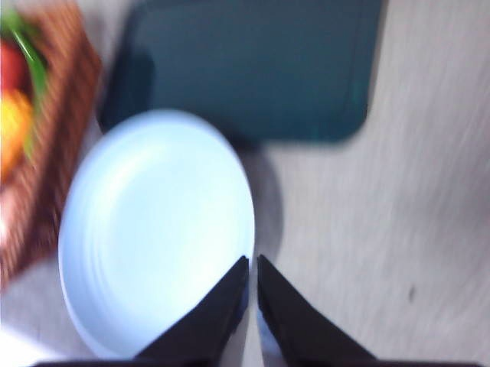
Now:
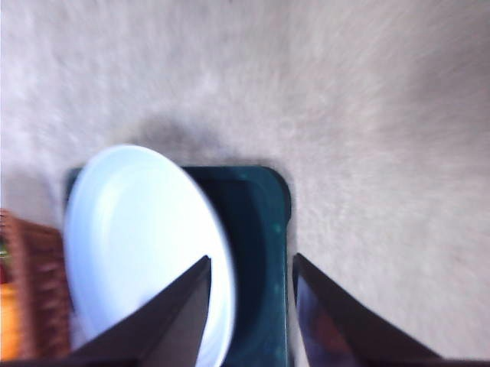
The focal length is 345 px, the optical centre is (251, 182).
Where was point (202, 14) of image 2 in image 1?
out of view
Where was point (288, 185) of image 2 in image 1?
out of view
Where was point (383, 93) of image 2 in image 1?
out of view
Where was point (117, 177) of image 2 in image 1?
out of view
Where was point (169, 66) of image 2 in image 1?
out of view
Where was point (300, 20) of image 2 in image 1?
out of view
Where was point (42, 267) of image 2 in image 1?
[84, 69]
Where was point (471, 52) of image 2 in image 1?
out of view
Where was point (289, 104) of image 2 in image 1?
out of view
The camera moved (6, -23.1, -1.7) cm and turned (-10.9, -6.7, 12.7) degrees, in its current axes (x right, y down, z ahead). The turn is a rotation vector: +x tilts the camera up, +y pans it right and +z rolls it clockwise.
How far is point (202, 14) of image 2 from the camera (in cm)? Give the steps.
Match in image 1: out of view, so can't triangulate
Depth: about 24.6 cm
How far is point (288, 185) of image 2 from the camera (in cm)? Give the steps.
Match in image 1: out of view, so can't triangulate
Depth: about 21.9 cm
